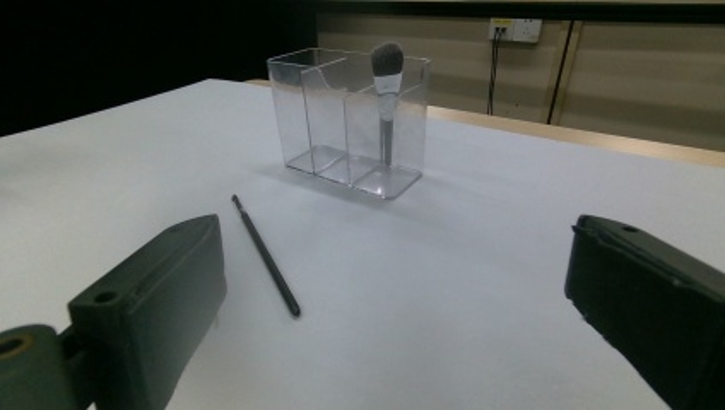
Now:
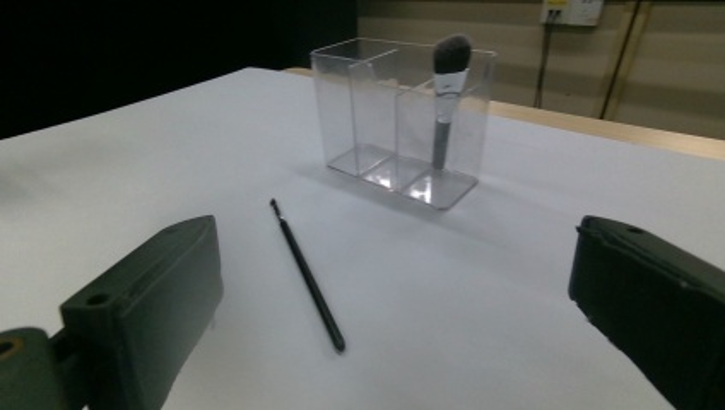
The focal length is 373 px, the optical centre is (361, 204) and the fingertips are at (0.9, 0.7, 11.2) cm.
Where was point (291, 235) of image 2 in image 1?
[251, 225]
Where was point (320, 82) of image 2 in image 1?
[276, 88]
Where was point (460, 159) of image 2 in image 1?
[404, 154]
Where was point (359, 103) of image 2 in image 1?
[312, 106]
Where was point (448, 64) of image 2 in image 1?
[384, 67]
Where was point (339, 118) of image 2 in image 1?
[295, 121]
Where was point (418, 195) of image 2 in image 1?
[368, 188]
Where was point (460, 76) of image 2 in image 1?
[397, 78]
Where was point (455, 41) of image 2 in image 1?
[389, 48]
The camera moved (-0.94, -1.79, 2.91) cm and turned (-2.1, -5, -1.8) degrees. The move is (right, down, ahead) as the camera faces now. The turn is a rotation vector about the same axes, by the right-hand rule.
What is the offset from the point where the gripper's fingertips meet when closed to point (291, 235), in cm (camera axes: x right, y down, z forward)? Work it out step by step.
Match in image 1: (251, 225)
Lens distortion: small
With the camera's turn undone = (251, 225) rotated by (2.1, 5, 1.8) degrees = (285, 208)
Disparity in y = 208 − 235 = -27 px
Pixels from centre = 208 − 204 = 4 px
Depth = (focal length × move down − pixels from centre × move ahead) / disparity = (373 × (-1.79) − 4 × 2.91) / (-27) = (-667.67 − 11.64) / (-27) = -679.31 / (-27) = 25.2 cm
Right of the camera = (x − centre x) × depth / focal length = (291 − 361) × 25.2 / 373 = -4.7 cm
Down from the camera = (y − centre y) × depth / focal length = (235 − 204) × 25.2 / 373 = 2.1 cm
From the fingertips = (right, down, depth) − fingertips = (-4.7, 2.1, 25.2) − (0.9, 0.7, 11.2) = (-5.6, 1.4, 14.0) cm
Between the fingers? no
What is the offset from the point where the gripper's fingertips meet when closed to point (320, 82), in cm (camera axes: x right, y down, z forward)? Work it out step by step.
Match in image 1: (276, 88)
Lens distortion: small
With the camera's turn undone = (276, 88) rotated by (2.1, 5, 1.8) degrees = (313, 73)
Disparity in y = 73 − 82 = -9 px, too small to triangulate
Estimated depth ≈ 29.2 cm
Right of the camera = (x − centre x) × depth / focal length = (320 − 361) × 29.2 / 373 = -3.2 cm
Down from the camera = (y − centre y) × depth / focal length = (82 − 204) × 29.2 / 373 = -9.6 cm
From the fingertips = (right, down, depth) − fingertips = (-3.2, -9.6, 29.2) − (0.9, 0.7, 11.2) = (-4.1, -10.3, 18.0) cm
Between the fingers? no
